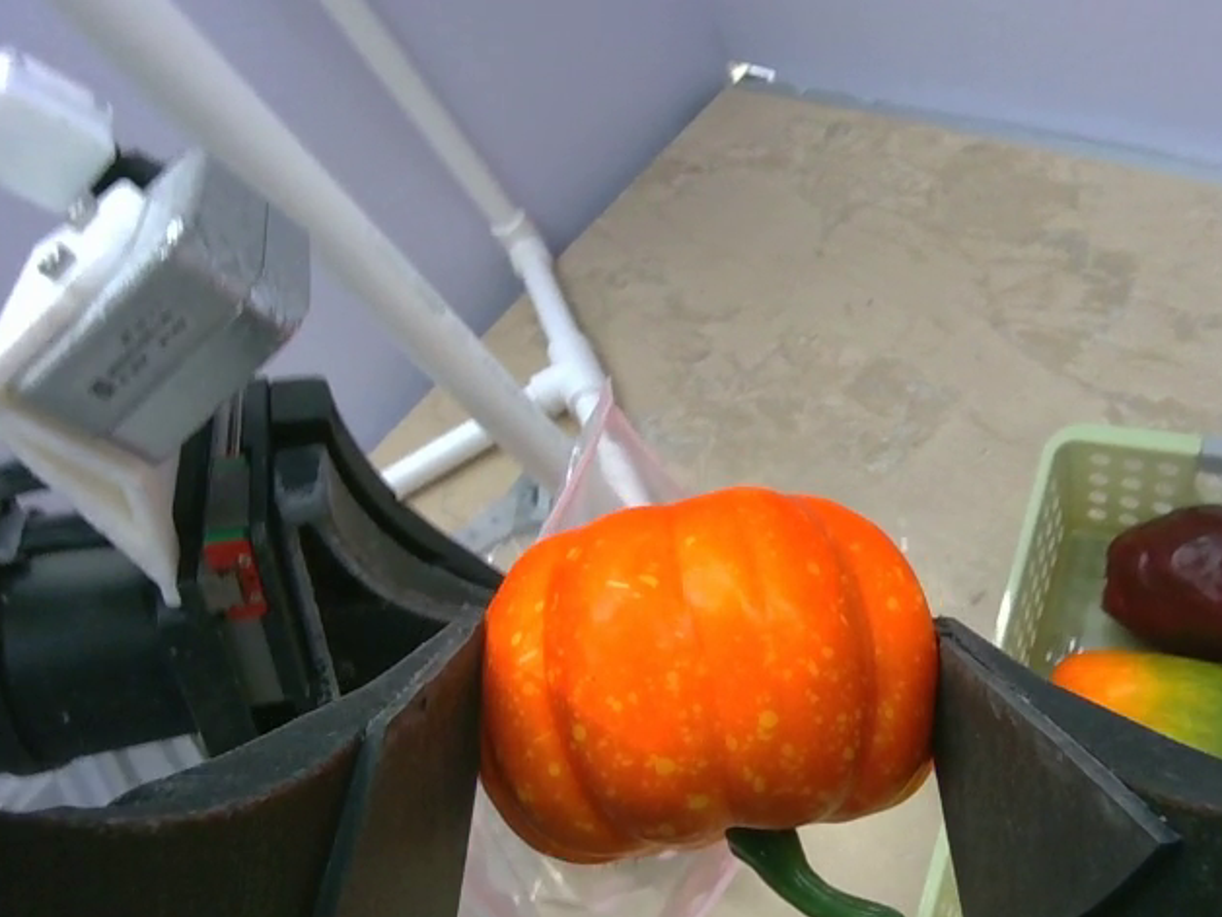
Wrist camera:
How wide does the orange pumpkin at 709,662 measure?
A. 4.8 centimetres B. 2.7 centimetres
A
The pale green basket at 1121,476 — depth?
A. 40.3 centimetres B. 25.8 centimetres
A
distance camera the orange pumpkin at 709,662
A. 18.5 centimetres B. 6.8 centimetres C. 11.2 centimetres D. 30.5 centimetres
C
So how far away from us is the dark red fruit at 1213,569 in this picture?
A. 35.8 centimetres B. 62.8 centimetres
A
